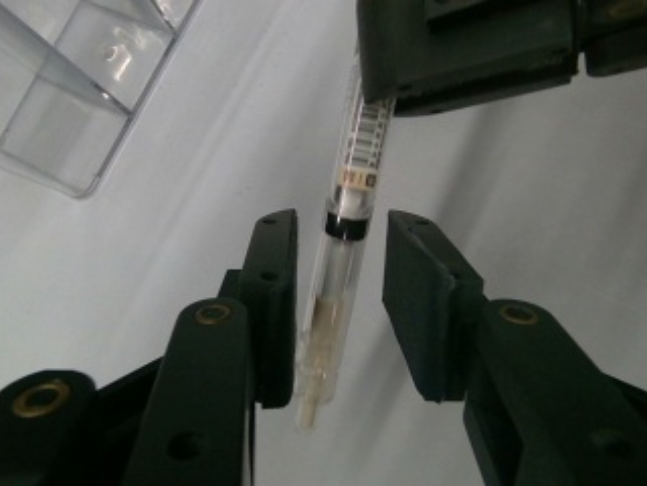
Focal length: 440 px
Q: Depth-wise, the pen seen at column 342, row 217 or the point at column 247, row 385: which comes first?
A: point at column 247, row 385
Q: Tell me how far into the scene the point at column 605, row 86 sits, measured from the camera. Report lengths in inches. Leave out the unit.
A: 6.6
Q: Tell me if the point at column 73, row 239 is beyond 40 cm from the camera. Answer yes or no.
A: no
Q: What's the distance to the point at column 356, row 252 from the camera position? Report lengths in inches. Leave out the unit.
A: 4.1
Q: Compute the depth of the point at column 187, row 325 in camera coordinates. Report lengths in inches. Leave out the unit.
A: 2.8
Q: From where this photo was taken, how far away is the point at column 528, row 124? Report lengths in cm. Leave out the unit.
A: 16.8
